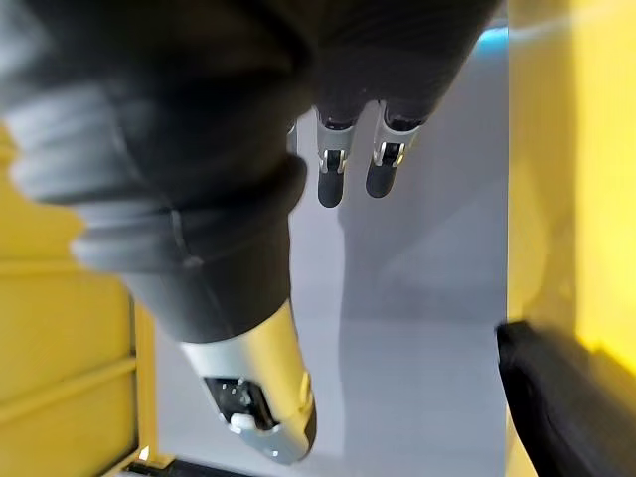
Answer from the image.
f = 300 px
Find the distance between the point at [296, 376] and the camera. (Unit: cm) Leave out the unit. 10.0
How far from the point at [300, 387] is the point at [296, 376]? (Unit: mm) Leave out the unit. 7
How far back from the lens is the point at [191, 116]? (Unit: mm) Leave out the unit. 47
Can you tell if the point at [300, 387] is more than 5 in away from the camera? No.
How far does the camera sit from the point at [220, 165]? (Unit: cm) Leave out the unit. 5.1
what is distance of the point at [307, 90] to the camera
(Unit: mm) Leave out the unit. 60
